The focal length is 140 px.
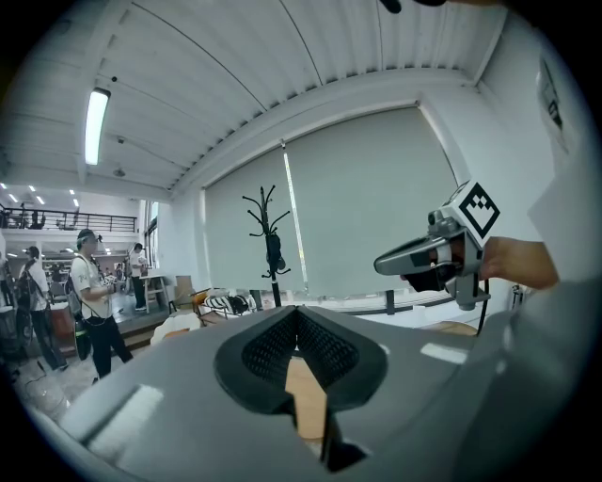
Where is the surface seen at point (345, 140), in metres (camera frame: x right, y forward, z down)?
(0.531, 1.366, -1.104)

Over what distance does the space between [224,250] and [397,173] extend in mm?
2452

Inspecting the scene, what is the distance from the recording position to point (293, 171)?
1.60 metres

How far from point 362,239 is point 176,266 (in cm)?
341.5

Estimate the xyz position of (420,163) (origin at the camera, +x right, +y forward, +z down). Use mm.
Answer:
(1241, 1070, -767)

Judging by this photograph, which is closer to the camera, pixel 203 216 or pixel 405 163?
pixel 405 163

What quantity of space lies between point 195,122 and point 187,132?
20.7 cm

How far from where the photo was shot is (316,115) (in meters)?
1.32

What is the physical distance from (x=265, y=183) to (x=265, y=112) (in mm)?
935

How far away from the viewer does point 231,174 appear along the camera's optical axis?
2.02m

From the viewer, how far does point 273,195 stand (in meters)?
1.70

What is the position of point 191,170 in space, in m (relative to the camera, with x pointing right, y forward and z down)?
(-1.939, 2.072, -1.237)

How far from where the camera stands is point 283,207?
5.375 feet

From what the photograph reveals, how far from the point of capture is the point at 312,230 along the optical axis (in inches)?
59.24

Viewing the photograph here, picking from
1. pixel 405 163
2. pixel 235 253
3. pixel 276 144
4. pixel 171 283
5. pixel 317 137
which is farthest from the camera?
pixel 171 283

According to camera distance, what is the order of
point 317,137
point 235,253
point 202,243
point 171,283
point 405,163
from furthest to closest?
1. point 171,283
2. point 202,243
3. point 235,253
4. point 317,137
5. point 405,163

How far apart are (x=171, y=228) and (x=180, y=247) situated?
25.35 inches

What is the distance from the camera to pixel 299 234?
1.56 m

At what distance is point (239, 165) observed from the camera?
6.270ft

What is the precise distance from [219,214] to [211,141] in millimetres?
1136

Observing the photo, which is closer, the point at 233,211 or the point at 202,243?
the point at 233,211

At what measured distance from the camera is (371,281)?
4.154 ft
